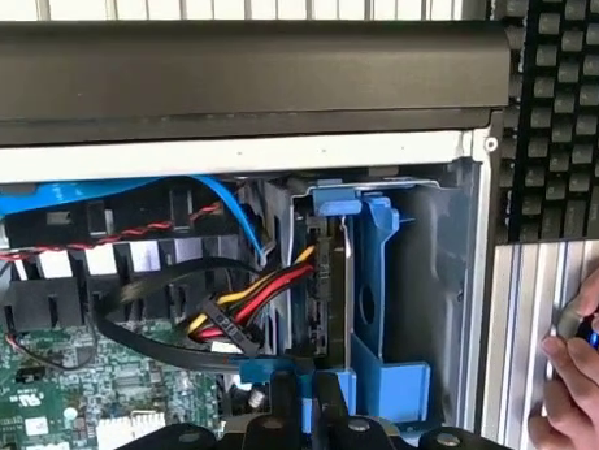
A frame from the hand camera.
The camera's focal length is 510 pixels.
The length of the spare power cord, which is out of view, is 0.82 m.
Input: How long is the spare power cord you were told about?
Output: 0.82 m
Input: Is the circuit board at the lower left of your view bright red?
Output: No, the circuit board is green.
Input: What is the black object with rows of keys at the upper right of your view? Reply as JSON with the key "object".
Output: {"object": "keyboard"}
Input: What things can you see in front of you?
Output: I can see an open computer case with cables, a circuit board and blue plastic brackets, plus a black keyboard, a person's hand and my gripper.
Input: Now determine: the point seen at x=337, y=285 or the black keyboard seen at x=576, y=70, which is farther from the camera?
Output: The black keyboard
